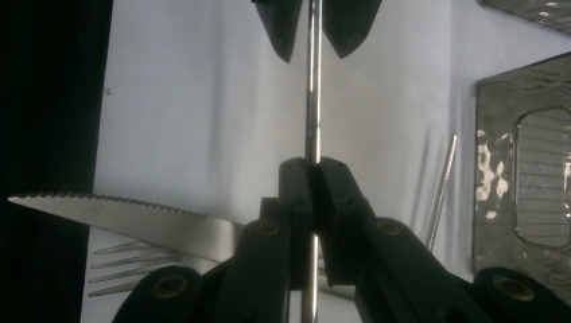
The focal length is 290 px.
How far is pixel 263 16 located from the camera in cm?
9.8

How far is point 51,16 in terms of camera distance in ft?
0.427

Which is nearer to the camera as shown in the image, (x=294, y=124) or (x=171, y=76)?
(x=171, y=76)

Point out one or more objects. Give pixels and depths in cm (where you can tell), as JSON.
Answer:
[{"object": "serrated knife", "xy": [121, 213], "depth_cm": 12.1}, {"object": "thin shiny metal rod", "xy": [311, 101]}, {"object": "fork", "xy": [129, 275], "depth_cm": 13.8}]

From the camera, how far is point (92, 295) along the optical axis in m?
0.132

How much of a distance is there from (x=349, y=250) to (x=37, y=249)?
13.6 centimetres

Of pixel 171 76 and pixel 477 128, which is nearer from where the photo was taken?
pixel 171 76

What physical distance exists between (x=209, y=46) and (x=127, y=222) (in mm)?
95

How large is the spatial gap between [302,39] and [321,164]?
0.107 m

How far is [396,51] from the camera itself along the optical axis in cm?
19.8

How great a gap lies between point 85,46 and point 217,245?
111 mm

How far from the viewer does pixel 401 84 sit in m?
0.199

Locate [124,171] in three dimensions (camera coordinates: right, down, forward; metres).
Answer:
(-0.076, 0.005, 0.138)

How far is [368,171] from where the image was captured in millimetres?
187

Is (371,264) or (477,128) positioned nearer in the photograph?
(371,264)

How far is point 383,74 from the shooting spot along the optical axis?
0.193 metres

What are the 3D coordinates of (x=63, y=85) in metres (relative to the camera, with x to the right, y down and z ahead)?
(-0.100, -0.035, 0.131)

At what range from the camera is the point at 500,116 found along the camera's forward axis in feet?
0.666
